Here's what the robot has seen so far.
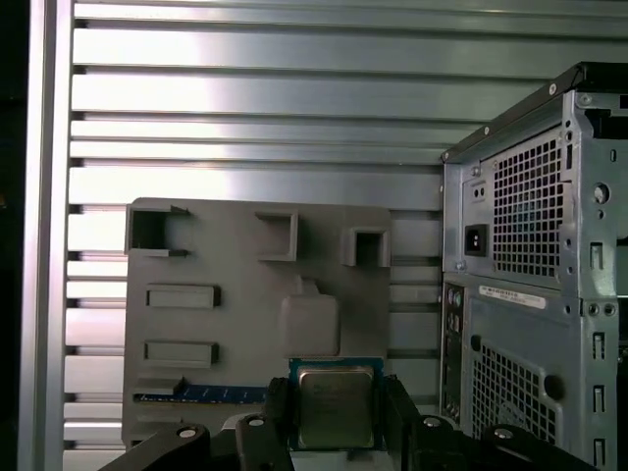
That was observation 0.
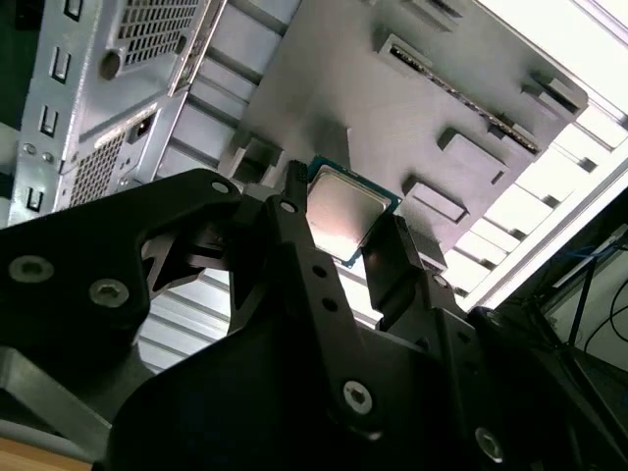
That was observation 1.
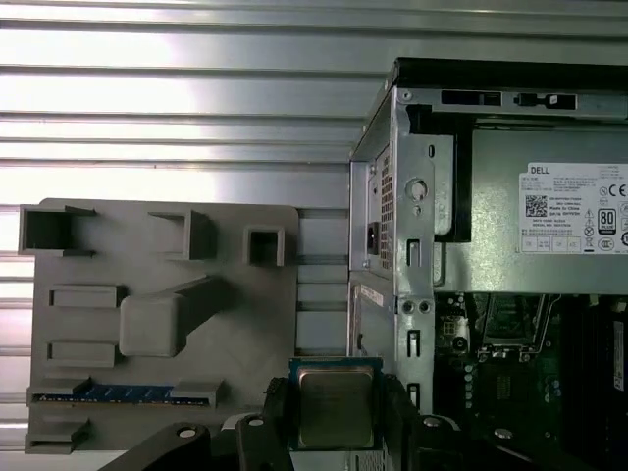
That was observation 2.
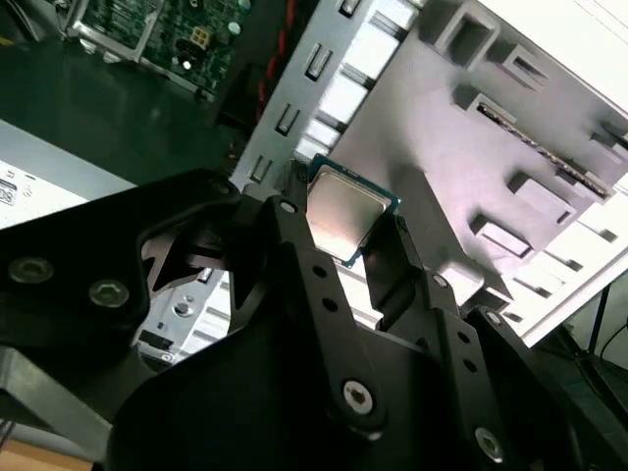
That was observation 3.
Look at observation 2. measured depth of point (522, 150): 18 cm
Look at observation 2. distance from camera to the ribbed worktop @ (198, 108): 33 cm
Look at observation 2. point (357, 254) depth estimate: 32 cm
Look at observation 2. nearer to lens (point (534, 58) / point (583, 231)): point (583, 231)
